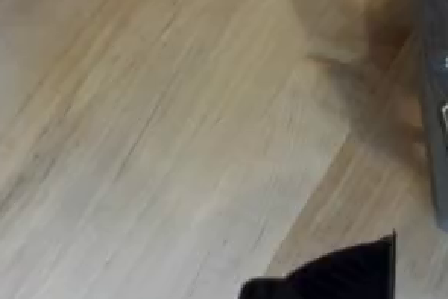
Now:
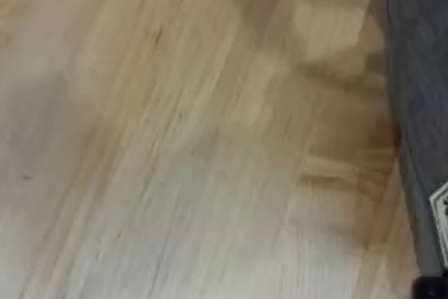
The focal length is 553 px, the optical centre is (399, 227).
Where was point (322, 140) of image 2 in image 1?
[335, 27]
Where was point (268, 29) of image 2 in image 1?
out of view
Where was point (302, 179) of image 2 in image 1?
[309, 54]
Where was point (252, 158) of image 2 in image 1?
[267, 28]
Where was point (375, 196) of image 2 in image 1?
[370, 85]
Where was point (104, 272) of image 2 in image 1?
[110, 93]
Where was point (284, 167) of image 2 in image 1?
[294, 42]
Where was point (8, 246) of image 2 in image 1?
[28, 52]
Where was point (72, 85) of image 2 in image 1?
out of view
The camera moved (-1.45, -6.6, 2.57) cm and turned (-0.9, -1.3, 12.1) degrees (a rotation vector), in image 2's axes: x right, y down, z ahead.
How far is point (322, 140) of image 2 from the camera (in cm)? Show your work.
Same point in image 1: (335, 27)
Lens distortion: small
Without the rotation = (335, 27) rotated by (0.9, 1.3, -12.1) degrees = (306, 34)
Disparity in y = 34 - 140 = -106 px
Pixels from centre = 34 - 227 = -193 px
Depth = (focal length × move down - pixels from centre × move ahead) / disparity = (553 × (-6.6) - (-193) × 2.57) / (-106) = (-3649.8 - (-496.01)) / (-106) = -3153.79 / (-106) = 29.8 cm
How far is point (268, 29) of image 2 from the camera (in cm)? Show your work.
Same point in image 1: out of view, so can't triangulate
Estimated depth ≈ 31.3 cm
